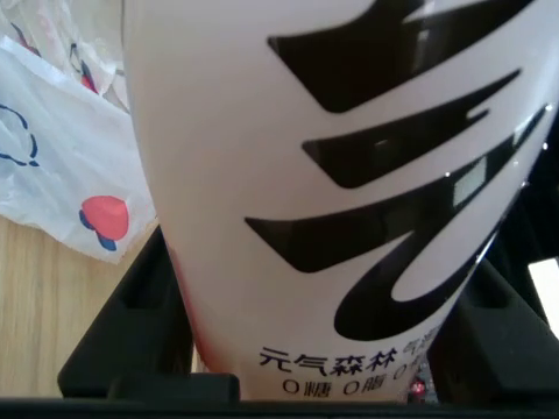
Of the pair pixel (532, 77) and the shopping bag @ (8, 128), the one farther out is the shopping bag @ (8, 128).
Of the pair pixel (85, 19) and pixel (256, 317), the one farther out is pixel (85, 19).
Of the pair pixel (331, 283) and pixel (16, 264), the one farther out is pixel (16, 264).
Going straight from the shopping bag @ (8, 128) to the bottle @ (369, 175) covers 16.5 centimetres.
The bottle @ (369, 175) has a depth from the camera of 5.2 centimetres.
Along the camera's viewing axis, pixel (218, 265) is 6.4 centimetres out.
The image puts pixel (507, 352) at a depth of 7.1 centimetres.
